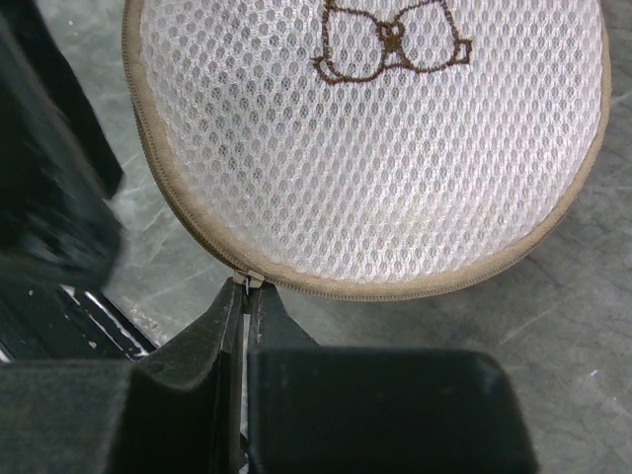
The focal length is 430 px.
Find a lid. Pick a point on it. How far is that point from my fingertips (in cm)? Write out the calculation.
Where the fingertips would meet: at (253, 289), depth ≈ 14.9 cm
Lid: at (370, 130), depth ≈ 13.4 cm
Ahead = object depth - fingertip depth = 13.4 - 14.9 = -1.5 cm
Right of the fingertips ≈ 3.7 cm
Down from the fingertips ≈ -5.1 cm
Distance = sqrt(ahead^2 + right^2 + down^2) = sqrt((-1.5)^2 + 3.7^2 + (-5.1)^2) = 6.5 cm
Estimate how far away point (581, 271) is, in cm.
20.9
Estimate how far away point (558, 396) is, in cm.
19.9
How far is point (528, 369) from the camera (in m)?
0.20
